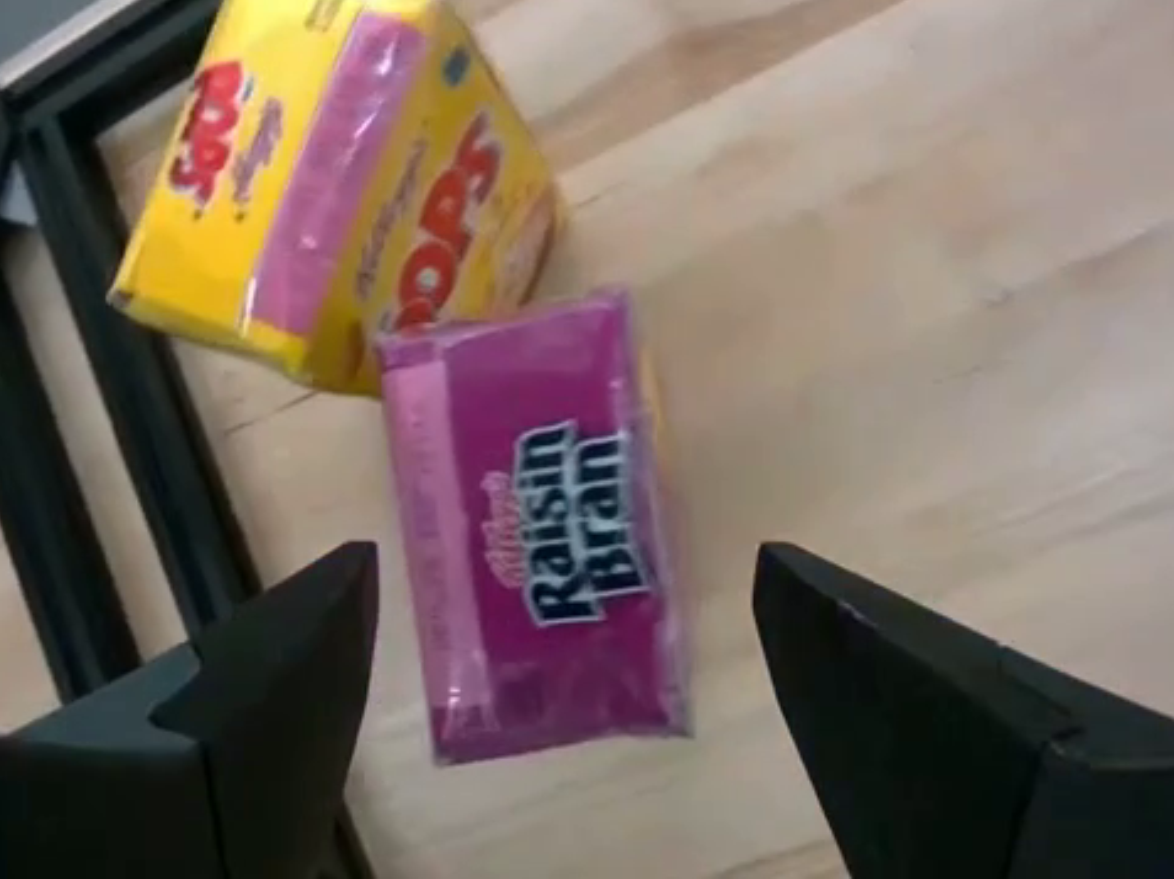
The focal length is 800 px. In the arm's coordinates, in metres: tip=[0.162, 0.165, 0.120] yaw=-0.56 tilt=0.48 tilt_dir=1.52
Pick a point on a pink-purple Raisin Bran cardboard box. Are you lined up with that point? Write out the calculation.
Pink-purple Raisin Bran cardboard box: at (540, 547)
Where the gripper would land: (610, 559)
Offset right in the picture ≈ -0.012 m
Offset up in the picture ≈ 0.003 m
Picture right, in the arm's axes = (cos(yaw), sin(yaw)) = (cos(-0.56), sin(-0.56)) = (0.847, -0.531)
Picture up, in the arm's axes = (-sin(yaw), cos(yaw)) = (0.531, 0.847)
Move = offset right · picture right + offset up · picture up = -0.012 · (0.847, -0.531) + 0.003 · (0.531, 0.847) = (-0.009, 0.009) m
Target = tip + move = (0.162, 0.165) + (-0.009, 0.009) = (0.153, 0.174) m
Distance to move = √((-0.009)² + 0.009²) = 0.013 m
Lined up (within 0.02 m)? 0.013 < 0.02, so yes
